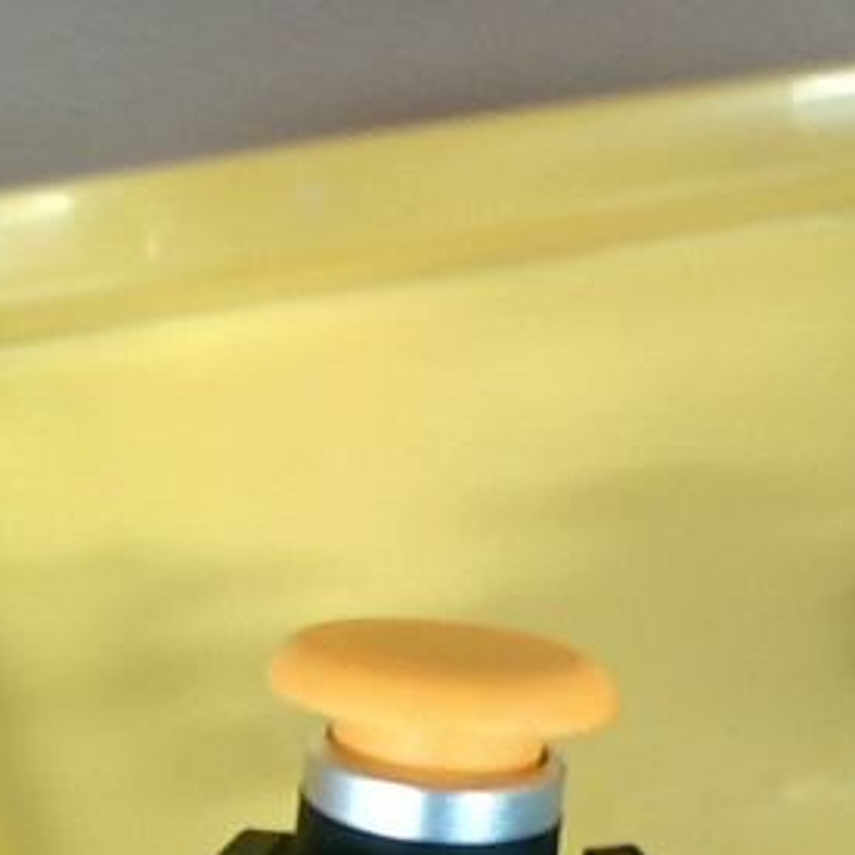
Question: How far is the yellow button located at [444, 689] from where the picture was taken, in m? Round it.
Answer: 0.13m

